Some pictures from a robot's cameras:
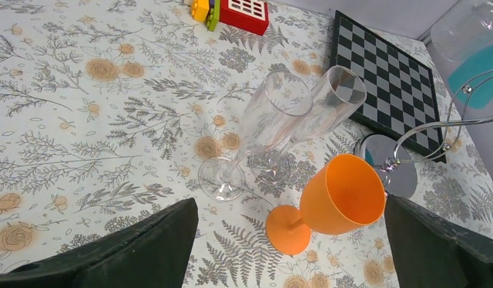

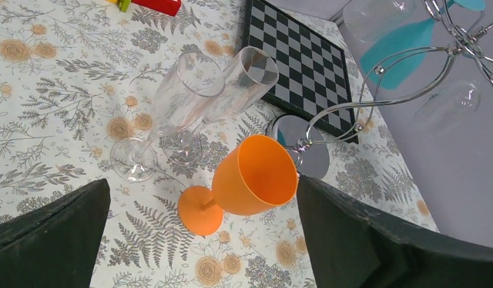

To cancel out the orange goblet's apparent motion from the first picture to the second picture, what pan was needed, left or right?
Left.
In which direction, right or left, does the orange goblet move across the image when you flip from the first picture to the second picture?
Left.
